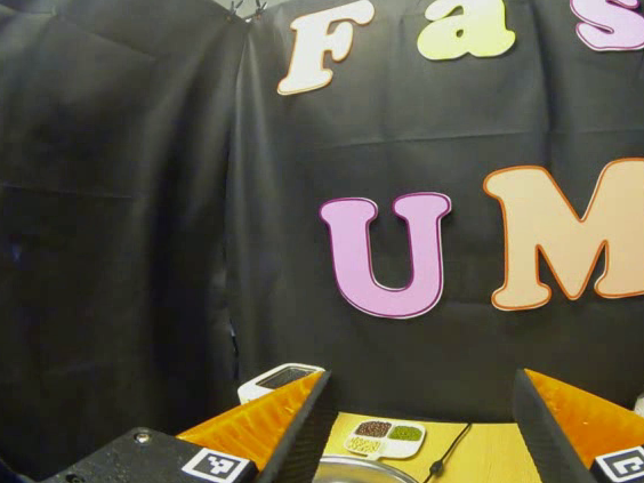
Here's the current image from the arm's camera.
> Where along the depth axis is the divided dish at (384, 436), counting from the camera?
approx. 65.5 centimeters
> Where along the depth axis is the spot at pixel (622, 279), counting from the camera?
approx. 50.2 centimeters
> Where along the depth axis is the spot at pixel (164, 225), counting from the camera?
approx. 86.0 centimeters
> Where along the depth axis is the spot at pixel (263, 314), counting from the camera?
approx. 94.9 centimeters
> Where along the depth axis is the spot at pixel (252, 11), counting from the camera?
approx. 109.0 centimeters
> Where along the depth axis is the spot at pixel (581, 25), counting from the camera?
approx. 50.7 centimeters
